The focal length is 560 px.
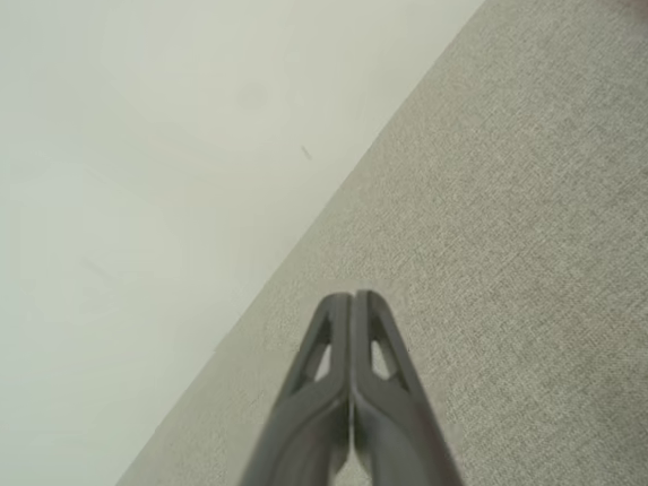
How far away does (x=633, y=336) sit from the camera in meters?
0.168

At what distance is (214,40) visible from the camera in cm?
53.7

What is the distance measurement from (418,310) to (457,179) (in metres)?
0.086

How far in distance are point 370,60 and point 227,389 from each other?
13.87 inches

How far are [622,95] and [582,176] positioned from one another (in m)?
0.042

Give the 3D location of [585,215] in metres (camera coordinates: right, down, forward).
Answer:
(0.104, -0.011, 0.214)

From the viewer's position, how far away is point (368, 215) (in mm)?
405

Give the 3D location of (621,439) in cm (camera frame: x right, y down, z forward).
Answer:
(9.0, 5.9, 15.6)

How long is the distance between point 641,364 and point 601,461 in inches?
1.29

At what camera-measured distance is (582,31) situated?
0.292 metres

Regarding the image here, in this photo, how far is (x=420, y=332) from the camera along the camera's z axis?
0.875ft

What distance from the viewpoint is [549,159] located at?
0.254m

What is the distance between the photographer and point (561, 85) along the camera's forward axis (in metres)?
0.280

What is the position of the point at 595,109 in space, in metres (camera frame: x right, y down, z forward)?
(0.123, -0.061, 0.246)

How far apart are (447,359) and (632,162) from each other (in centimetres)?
11.0

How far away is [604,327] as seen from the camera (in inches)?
7.06

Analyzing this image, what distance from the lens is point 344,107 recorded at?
1.930ft
